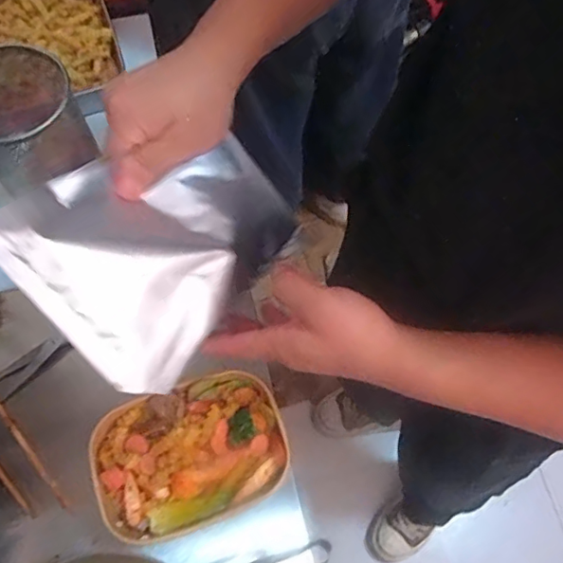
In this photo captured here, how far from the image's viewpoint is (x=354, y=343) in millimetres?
343

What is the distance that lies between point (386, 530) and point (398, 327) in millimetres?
980

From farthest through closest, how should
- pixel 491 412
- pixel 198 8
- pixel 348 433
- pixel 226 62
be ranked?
pixel 348 433
pixel 198 8
pixel 226 62
pixel 491 412

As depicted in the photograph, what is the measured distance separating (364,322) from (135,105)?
0.701 feet

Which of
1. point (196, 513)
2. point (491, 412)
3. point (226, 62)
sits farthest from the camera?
point (196, 513)

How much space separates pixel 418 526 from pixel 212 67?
107.2 cm

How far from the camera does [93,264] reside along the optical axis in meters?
0.35

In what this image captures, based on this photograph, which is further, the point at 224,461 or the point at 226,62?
the point at 224,461

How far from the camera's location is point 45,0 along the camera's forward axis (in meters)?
0.82

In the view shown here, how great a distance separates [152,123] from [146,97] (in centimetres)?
1.8

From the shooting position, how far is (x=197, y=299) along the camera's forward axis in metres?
0.39

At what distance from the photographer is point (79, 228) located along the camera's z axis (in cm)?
35.2

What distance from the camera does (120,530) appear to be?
456 mm

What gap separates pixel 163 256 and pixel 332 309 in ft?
0.39

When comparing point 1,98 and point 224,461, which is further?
point 1,98

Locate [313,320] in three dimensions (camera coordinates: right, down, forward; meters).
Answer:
(0.021, 0.026, 0.352)

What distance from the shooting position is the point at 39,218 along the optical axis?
1.110 ft

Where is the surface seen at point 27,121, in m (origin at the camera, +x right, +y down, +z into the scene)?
(-0.330, -0.207, 0.732)

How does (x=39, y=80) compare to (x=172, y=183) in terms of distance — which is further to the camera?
(x=39, y=80)

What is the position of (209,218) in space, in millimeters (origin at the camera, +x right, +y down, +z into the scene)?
(-52, -45, 398)

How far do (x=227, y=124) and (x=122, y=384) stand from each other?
20.1 centimetres

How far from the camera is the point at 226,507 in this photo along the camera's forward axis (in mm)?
452

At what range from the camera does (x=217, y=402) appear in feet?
1.60
